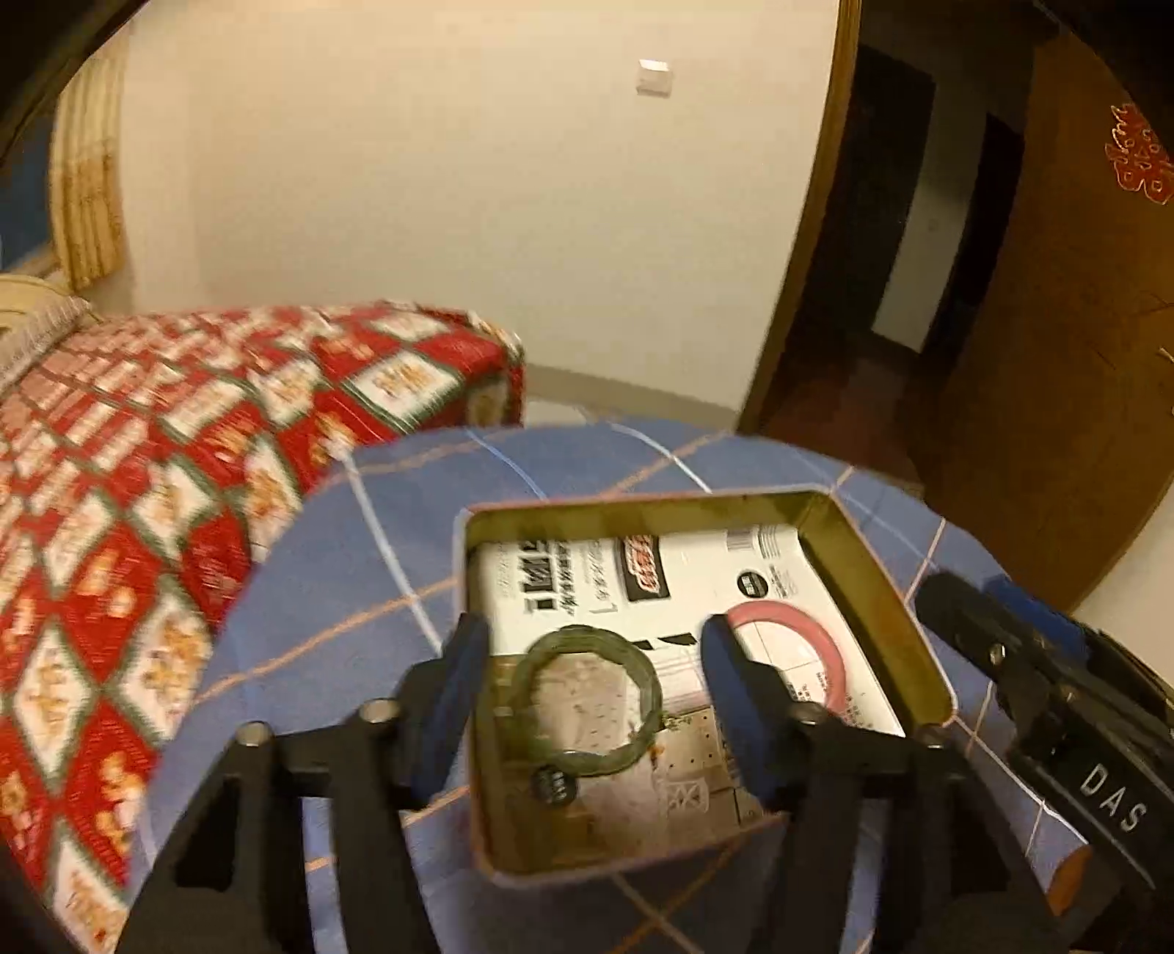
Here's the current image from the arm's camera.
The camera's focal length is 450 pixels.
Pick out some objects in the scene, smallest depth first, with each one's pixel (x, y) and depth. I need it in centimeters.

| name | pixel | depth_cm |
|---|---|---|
| green bangle | [608, 645] | 19.0 |
| pink bangle | [789, 616] | 21.7 |

